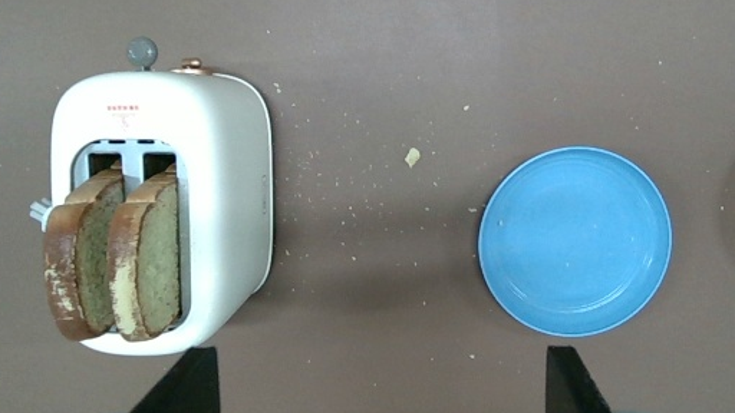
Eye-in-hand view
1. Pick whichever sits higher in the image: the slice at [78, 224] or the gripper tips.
the slice at [78, 224]
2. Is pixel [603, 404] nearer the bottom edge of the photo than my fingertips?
yes
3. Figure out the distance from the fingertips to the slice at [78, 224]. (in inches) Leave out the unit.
11.3
